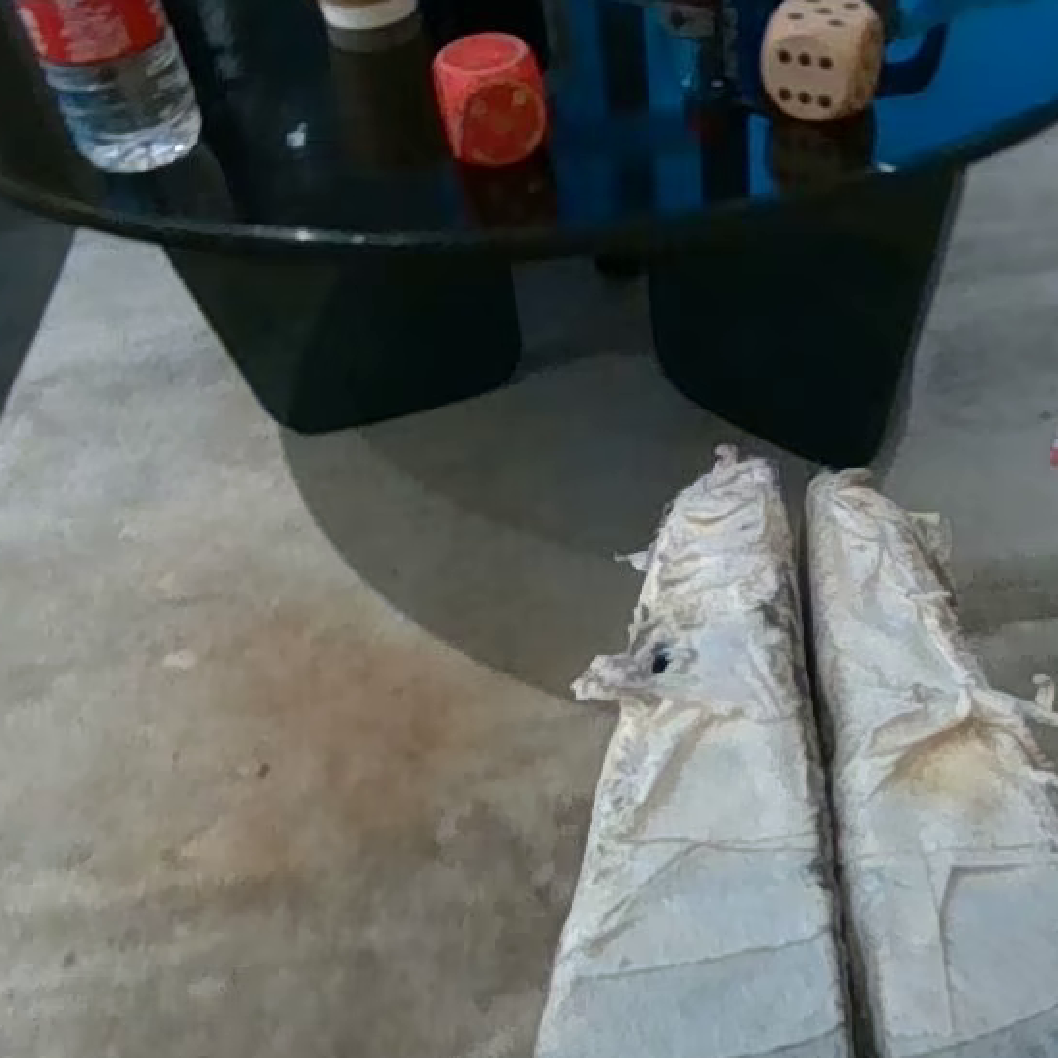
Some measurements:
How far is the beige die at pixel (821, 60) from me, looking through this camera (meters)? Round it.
About 0.63 meters from the camera.
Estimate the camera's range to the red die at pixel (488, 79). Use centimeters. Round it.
The camera is 61 centimeters from the red die at pixel (488, 79).
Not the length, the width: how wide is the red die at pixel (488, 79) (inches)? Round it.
2 inches or so.
